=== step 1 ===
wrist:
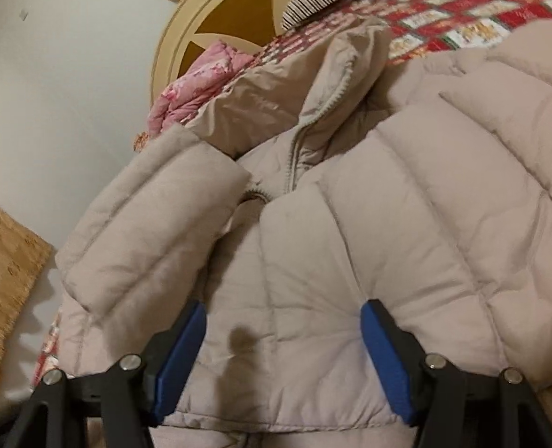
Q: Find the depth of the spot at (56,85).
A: Roughly 156.4 centimeters from the viewpoint.
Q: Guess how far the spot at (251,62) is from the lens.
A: Looks like 108.3 centimeters.
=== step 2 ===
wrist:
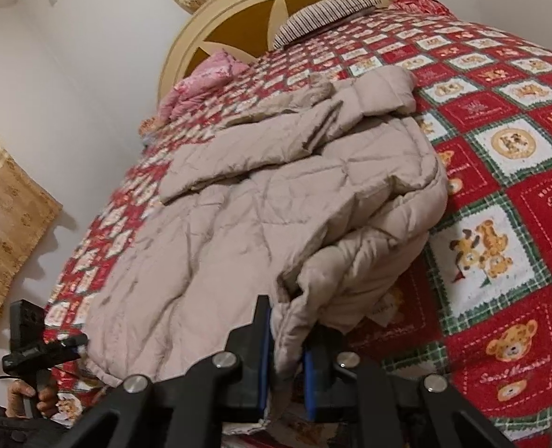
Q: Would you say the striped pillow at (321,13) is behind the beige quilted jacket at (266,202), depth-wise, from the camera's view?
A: yes
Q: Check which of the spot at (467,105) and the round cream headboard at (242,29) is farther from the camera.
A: I think the round cream headboard at (242,29).
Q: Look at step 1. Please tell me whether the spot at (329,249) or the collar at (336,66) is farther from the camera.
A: I'd go with the collar at (336,66).
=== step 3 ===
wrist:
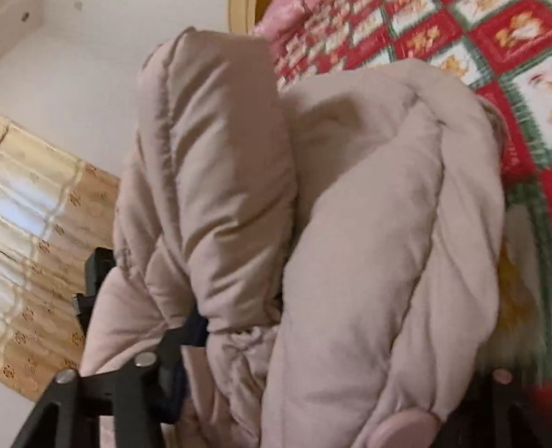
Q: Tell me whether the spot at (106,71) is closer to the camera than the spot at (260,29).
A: no
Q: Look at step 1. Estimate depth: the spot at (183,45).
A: Its depth is about 138.0 centimeters.
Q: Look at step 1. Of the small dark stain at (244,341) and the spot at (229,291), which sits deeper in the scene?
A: That would be the spot at (229,291).
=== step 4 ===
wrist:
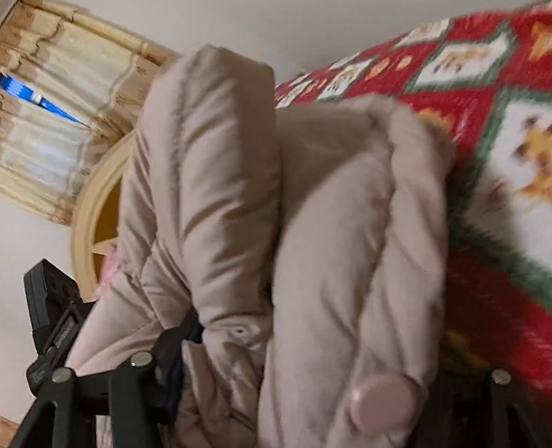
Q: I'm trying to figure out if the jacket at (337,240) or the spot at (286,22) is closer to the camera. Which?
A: The jacket at (337,240) is in front.
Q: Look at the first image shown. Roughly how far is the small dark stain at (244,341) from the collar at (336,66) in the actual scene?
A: I get 20.2 centimeters.
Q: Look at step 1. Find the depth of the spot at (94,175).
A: It's roughly 172.4 centimeters from the lens.
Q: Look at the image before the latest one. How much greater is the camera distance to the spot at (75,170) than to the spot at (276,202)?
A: Approximately 144.5 centimeters.
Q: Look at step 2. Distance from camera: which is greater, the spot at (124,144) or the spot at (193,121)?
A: That's the spot at (124,144).
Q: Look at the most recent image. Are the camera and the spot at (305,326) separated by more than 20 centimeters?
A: no
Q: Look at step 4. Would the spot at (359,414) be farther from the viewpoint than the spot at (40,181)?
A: no
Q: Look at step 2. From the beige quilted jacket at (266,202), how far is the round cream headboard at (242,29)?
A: Just about 175.9 centimeters.
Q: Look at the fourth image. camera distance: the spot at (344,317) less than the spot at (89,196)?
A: yes
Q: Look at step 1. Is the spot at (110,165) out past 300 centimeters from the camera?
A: no
